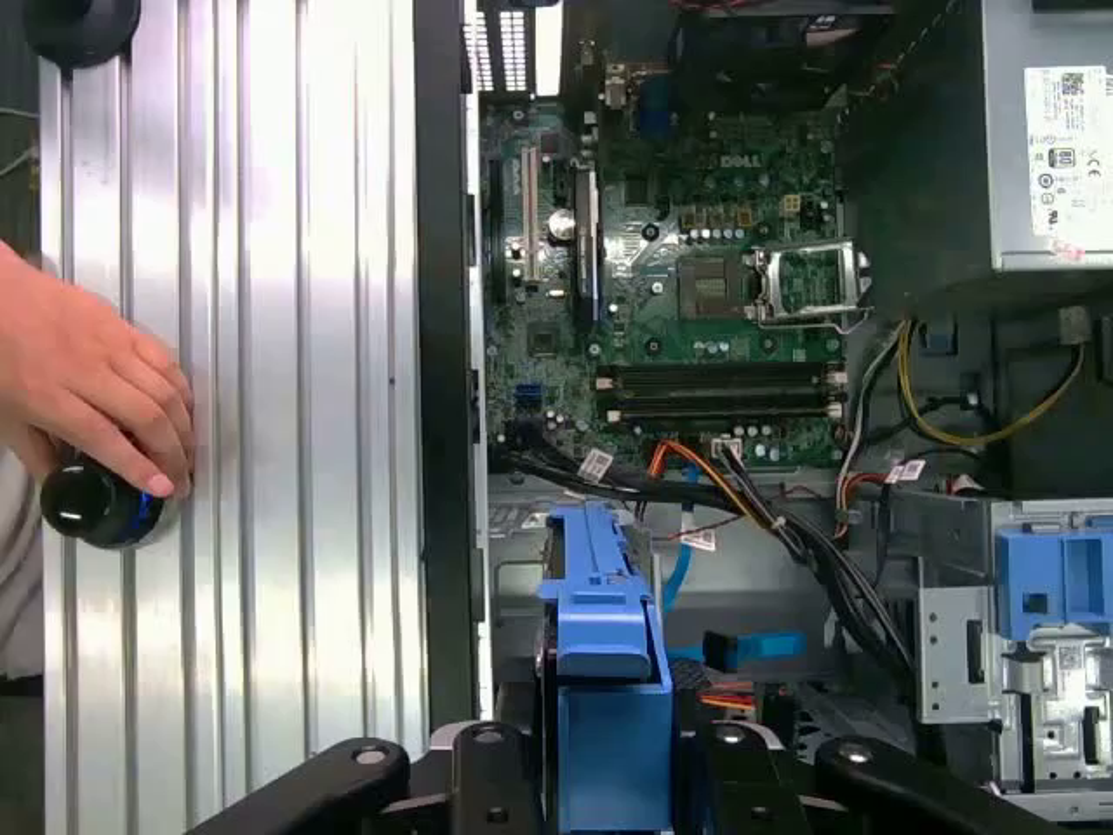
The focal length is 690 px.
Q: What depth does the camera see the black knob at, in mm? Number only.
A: 408
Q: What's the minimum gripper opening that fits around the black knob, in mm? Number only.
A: 42
